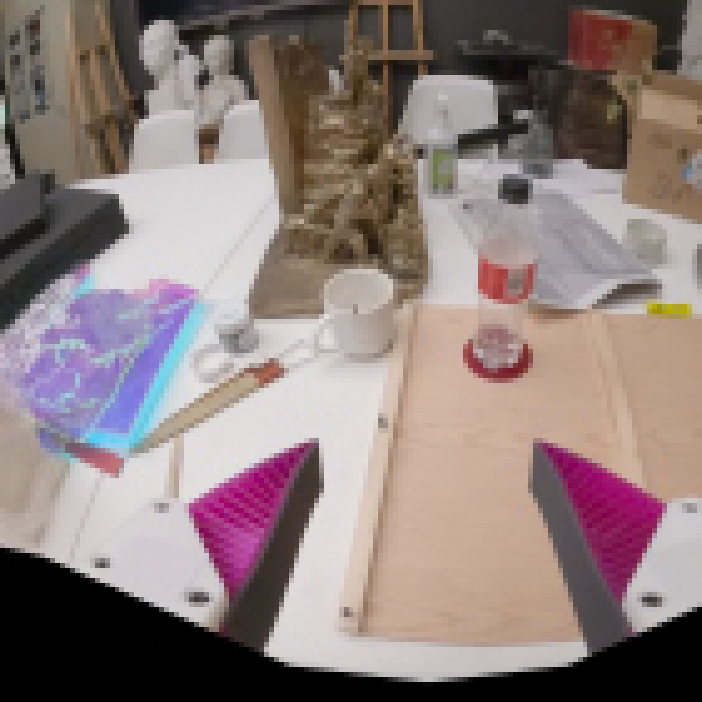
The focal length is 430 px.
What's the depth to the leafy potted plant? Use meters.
I don't see any leafy potted plant in this image.

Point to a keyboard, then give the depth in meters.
This photo doesn't show any keyboard.

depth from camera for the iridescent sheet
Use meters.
0.567 meters.

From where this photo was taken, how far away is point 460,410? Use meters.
0.489 meters.

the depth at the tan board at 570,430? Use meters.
0.442 meters.

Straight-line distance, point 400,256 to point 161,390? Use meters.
0.391 meters.

